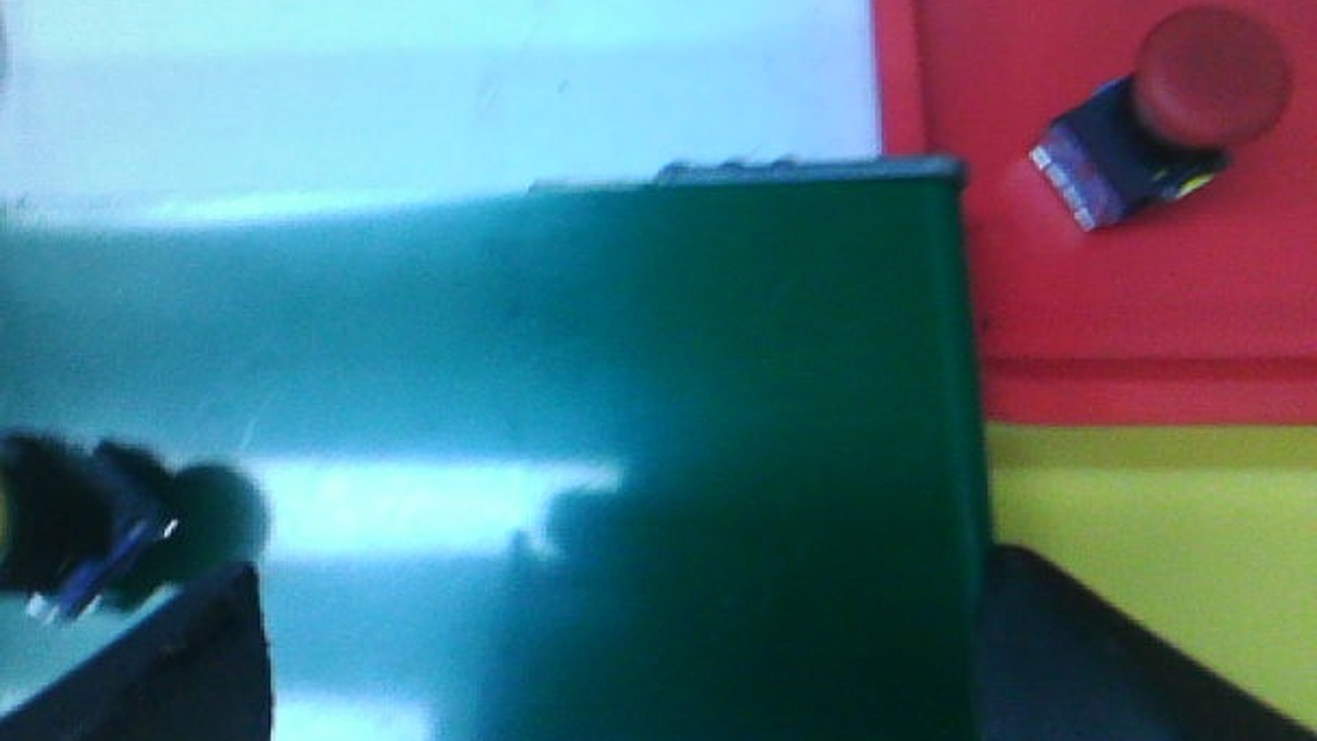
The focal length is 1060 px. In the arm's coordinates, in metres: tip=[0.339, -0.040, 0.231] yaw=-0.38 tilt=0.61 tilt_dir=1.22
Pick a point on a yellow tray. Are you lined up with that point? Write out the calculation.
Yellow tray: pixel (1190, 523)
Spot straight below the gripper: (655, 625)
Gap right in the image ≈ 0.160 m
Gap up in the image ≈ 0.026 m
Image right, in the arm's axes = (cos(yaw), sin(yaw)) = (cos(-0.38), sin(-0.38)) = (0.929, -0.371)
Image up, in the arm's axes = (-sin(yaw), cos(yaw)) = (0.371, 0.929)
Move = gap right × image right + gap up × image up = 0.160 × (0.929, -0.371) + 0.026 × (0.371, 0.929) = (0.158, -0.035) m
Target = tip + move = (0.339, -0.040) + (0.158, -0.035) = (0.497, -0.075) m
Distance to move = √(0.158² + (-0.035)²) = 0.162 m
Lined up (within 0.02 m)? 0.162 ≥ 0.02, so no
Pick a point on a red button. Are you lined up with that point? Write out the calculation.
Red button: pixel (1214, 72)
Spot straight below the gripper: (655, 625)
Gap right in the image ≈ 0.143 m
Gap up in the image ≈ 0.132 m
Image right, in the arm's axes = (cos(yaw), sin(yaw)) = (cos(-0.38), sin(-0.38)) = (0.929, -0.371)
Image up, in the arm's axes = (-sin(yaw), cos(yaw)) = (0.371, 0.929)
Move = gap right × image right + gap up × image up = 0.143 × (0.929, -0.371) + 0.132 × (0.371, 0.929) = (0.182, 0.070) m
Target = tip + move = (0.339, -0.040) + (0.182, 0.070) = (0.521, 0.030) m
Distance to move = √(0.182² + 0.070²) = 0.195 m
Lined up (within 0.02 m)? 0.195 ≥ 0.02, so no
